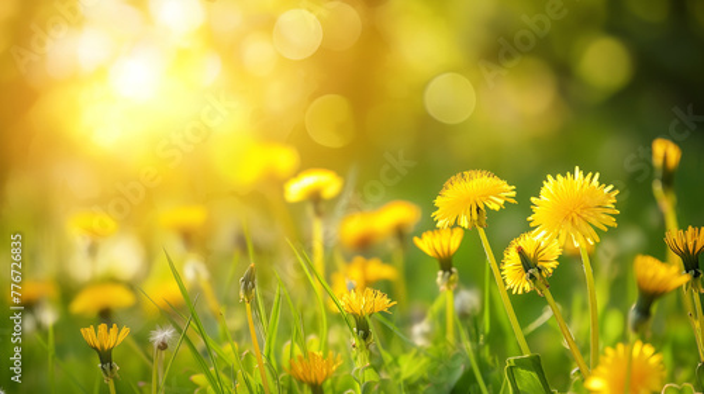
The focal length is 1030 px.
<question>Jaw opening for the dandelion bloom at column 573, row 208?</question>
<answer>Somewhere near 1.5 inches.</answer>
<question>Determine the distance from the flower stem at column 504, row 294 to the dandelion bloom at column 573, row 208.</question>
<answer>Looks like 2.3 inches.</answer>
